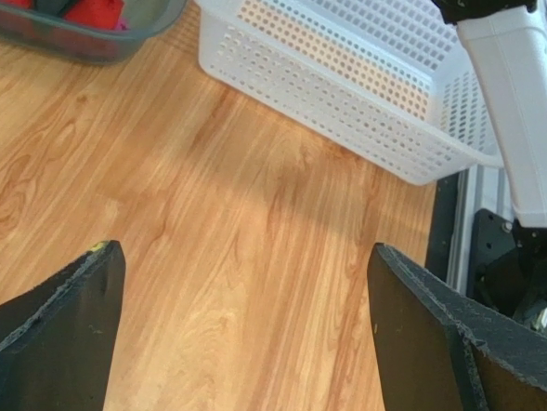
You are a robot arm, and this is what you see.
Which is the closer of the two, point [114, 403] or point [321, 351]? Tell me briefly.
I'd say point [114, 403].
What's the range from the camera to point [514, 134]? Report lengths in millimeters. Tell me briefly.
It's roughly 466 millimeters from the lens.
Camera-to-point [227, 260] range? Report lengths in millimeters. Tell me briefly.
The camera is 524 millimeters from point [227, 260].
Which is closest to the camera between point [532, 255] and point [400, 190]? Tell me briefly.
Point [532, 255] is nearer.
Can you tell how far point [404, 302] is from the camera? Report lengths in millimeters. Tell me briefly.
117 millimeters, roughly.
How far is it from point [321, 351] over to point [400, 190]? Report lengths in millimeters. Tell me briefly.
roughly 219 millimeters
